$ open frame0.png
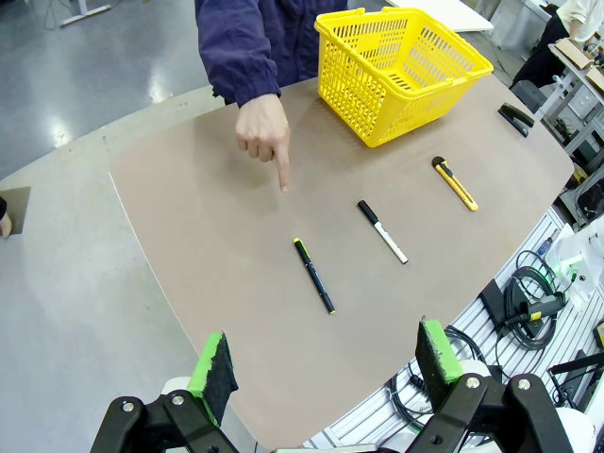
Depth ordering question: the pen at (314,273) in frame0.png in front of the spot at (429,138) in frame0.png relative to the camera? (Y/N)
Y
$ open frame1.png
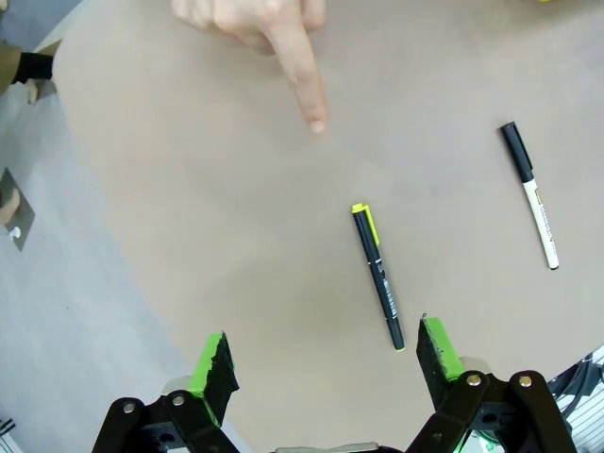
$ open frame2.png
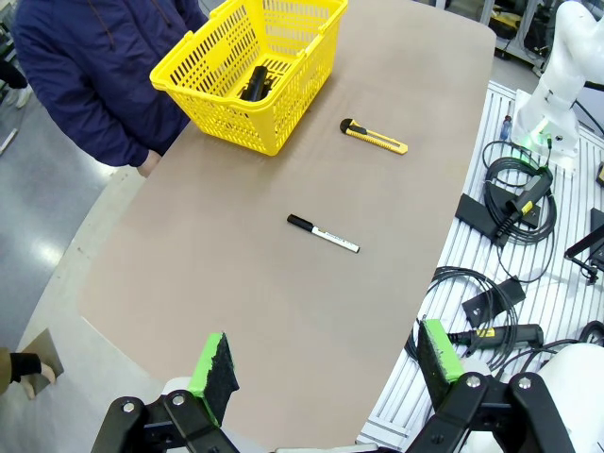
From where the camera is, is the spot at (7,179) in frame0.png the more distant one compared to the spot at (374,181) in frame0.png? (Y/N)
Y
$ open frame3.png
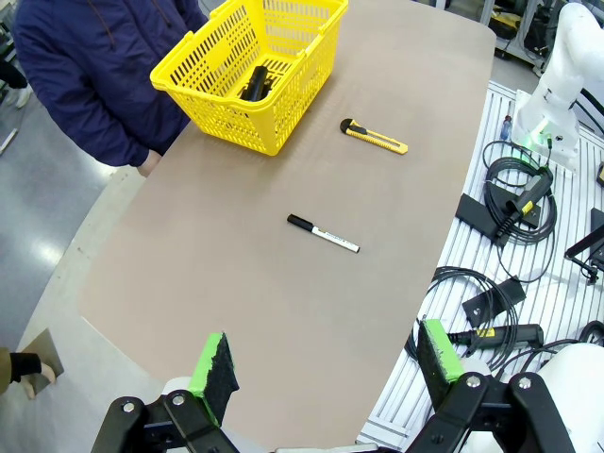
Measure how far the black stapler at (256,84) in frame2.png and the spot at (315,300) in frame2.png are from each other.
Around 18.2 in
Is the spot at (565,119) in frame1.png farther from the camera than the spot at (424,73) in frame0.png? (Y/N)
N
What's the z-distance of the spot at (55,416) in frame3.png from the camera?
Around 50.2 in
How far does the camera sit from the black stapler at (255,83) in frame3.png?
Around 27.0 in
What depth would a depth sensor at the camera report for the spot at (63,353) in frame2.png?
Around 55.3 in
